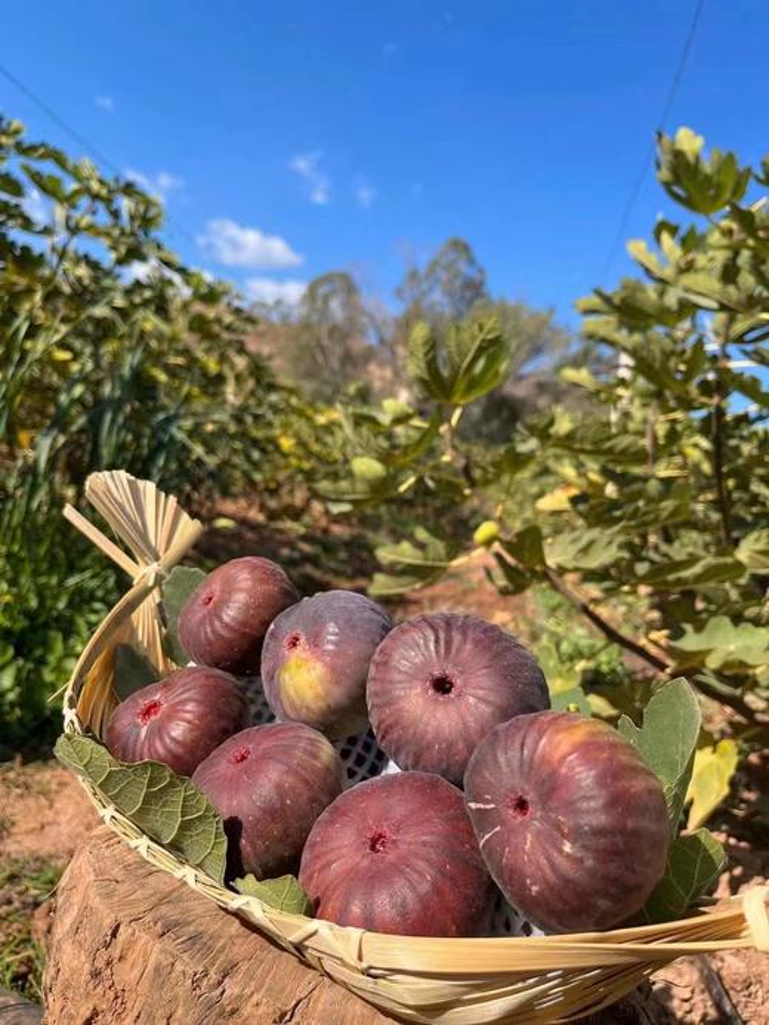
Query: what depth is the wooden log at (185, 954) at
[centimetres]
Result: Approximately 28.9 cm
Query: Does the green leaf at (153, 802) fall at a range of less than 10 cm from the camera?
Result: No
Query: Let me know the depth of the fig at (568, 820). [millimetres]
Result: Approximately 253 mm
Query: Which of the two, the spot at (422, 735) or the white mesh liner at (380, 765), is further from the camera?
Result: The white mesh liner at (380, 765)
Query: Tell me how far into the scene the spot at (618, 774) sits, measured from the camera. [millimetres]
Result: Approximately 253 mm
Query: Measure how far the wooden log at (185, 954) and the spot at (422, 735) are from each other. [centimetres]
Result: Approximately 8.9 cm
